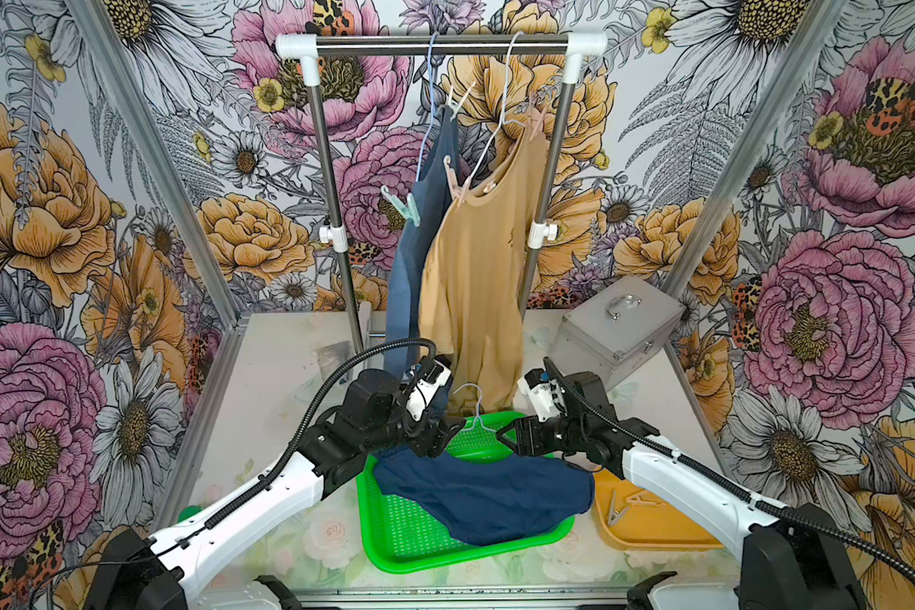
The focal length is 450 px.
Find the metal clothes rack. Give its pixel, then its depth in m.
(309, 48), 0.590 m
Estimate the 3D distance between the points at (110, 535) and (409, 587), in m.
0.54
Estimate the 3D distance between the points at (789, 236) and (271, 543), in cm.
112.6
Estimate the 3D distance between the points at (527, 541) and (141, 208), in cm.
96.5
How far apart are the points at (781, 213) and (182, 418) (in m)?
1.32
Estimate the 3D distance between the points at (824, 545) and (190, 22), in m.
1.14
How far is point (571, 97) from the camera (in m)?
0.65
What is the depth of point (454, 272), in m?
0.73
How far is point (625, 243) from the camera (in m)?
1.11
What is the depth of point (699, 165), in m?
0.96
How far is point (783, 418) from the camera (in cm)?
84.8
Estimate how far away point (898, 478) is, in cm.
64.3
